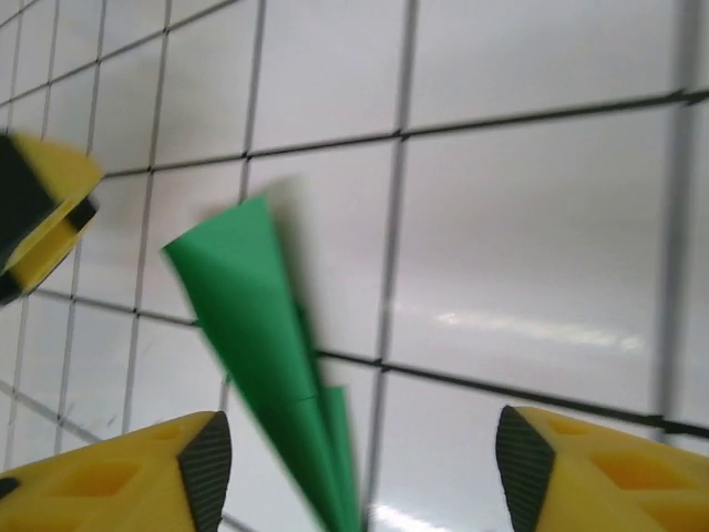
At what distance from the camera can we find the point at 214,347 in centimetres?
22.6

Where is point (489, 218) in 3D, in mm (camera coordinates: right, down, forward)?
(51, -20, 166)

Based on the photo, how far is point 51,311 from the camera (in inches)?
15.05

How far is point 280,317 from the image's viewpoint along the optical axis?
21.1 cm

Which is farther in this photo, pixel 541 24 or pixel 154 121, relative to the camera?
pixel 154 121

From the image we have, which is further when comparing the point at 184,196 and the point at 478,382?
the point at 184,196

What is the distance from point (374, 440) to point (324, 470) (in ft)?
0.09

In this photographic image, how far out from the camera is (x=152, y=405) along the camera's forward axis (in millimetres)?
284

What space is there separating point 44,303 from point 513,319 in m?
0.41

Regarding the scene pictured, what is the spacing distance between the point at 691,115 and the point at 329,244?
0.14 metres

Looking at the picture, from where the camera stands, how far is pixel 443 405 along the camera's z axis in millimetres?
171

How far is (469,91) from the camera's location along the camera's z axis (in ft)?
0.57

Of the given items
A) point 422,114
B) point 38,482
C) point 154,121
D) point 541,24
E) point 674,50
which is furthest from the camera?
point 154,121

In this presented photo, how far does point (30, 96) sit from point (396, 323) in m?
0.48

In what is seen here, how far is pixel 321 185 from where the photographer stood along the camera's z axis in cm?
21.5

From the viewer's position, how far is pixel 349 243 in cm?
20.3

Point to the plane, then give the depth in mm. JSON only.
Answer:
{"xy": [255, 344], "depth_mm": 219}

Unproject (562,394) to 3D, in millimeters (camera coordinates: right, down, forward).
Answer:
(71, 42, 148)
